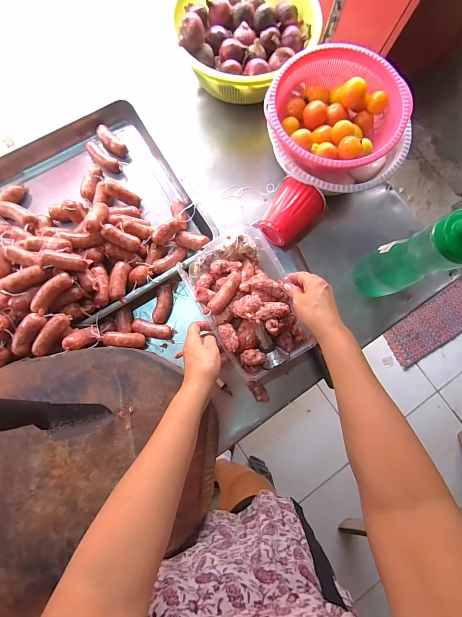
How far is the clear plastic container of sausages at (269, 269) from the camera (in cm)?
53.9
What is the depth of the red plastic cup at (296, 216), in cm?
60.3
